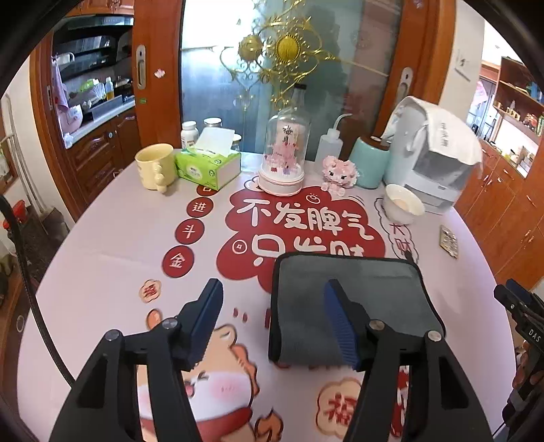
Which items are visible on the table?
A yellow mug, a green box, a clear jar, a white pump bottle, a teal container, a white appliance, a small pale cup and a dark grey fabric item
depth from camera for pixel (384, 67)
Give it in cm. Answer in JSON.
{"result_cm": 39.8}
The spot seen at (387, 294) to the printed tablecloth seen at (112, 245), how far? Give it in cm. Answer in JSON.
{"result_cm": 50.9}
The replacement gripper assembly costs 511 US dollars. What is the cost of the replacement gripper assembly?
511 US dollars
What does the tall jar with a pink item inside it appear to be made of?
Clear glass or plastic
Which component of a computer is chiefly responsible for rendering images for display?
The graphics processing unit (GPU)
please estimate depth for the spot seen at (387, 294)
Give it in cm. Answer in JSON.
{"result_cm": 30.4}
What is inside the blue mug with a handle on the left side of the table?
The mug with a handle on the left side of the table is yellow, not blue.
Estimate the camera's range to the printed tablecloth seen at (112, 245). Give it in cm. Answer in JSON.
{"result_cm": 31.8}
